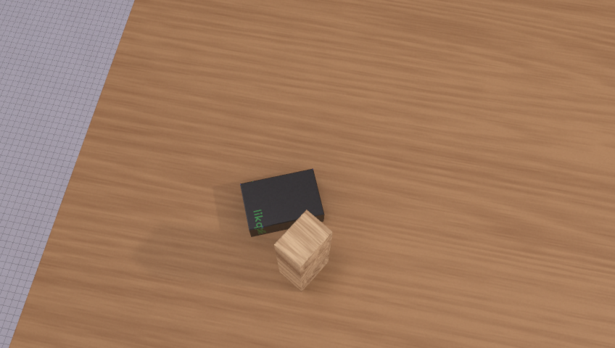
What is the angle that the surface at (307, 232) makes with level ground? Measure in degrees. 0
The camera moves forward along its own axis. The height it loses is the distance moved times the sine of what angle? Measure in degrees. 69
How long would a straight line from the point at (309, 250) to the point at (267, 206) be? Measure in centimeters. 11
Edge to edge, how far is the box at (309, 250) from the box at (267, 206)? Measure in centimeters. 2
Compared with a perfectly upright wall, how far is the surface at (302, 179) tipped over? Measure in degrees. 90
